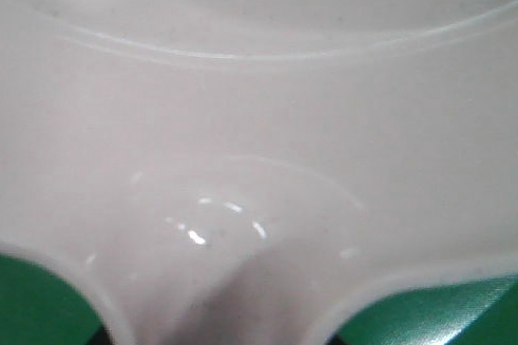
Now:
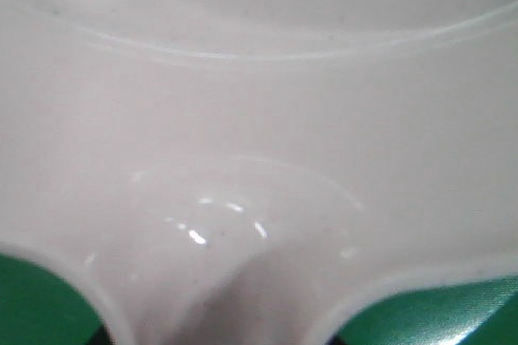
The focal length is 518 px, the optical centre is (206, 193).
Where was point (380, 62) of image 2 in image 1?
[383, 66]
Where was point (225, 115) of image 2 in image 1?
[228, 119]
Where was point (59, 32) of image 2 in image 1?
[62, 35]
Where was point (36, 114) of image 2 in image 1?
[38, 118]
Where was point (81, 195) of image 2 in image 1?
[84, 200]
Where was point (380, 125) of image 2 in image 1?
[383, 128]
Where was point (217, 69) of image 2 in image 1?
[220, 72]
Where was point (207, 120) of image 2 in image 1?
[210, 124]
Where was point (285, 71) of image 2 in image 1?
[288, 74]
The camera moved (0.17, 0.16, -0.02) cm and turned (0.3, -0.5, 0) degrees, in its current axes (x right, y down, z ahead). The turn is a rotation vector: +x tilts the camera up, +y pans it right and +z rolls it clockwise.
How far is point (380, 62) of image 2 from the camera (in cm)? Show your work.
Same point in image 1: (383, 66)
Lens distortion: small
With the camera's turn undone = (383, 66) rotated by (-0.3, 0.5, 0) degrees = (388, 68)
Parallax in x = 388 − 380 = 8 px, too small to triangulate
Estimated depth ≈ 11.7 cm
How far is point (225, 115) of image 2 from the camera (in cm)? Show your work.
Same point in image 1: (228, 119)
Lens distortion: small
With the camera's turn undone = (228, 119) rotated by (-0.3, 0.5, 0) degrees = (233, 122)
Parallax in x = 233 − 225 = 8 px, too small to triangulate
Estimated depth ≈ 12.2 cm
